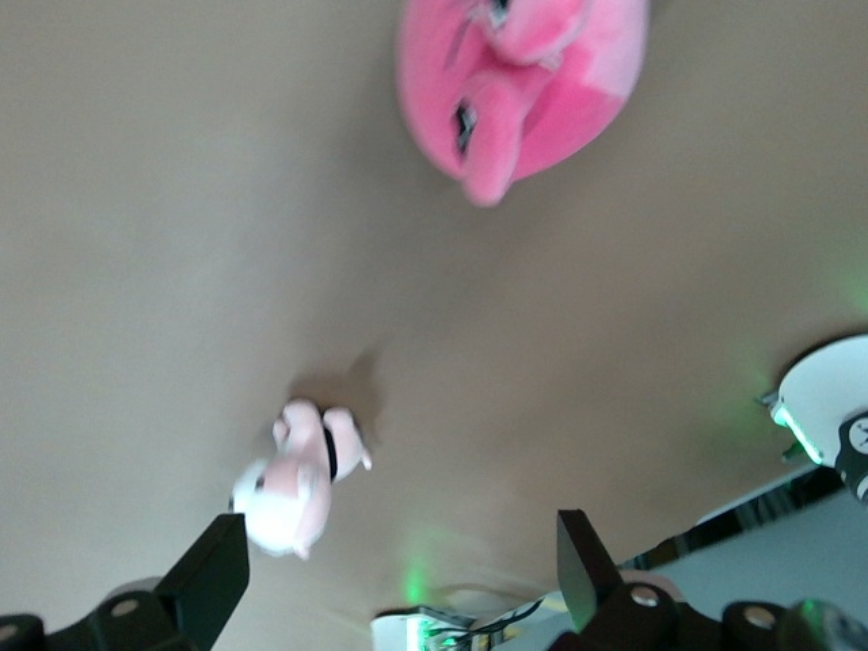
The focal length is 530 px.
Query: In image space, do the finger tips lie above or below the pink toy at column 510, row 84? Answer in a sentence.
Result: In the frame, the finger tips are below the pink toy at column 510, row 84.
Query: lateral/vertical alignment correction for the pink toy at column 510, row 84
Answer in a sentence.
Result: Slide 0.048 m right and 0.169 m up.
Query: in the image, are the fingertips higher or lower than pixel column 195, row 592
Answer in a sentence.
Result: In the image, the fingertips appear higher than pixel column 195, row 592.
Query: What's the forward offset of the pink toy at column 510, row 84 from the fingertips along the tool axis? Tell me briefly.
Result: 0.117 m forward.
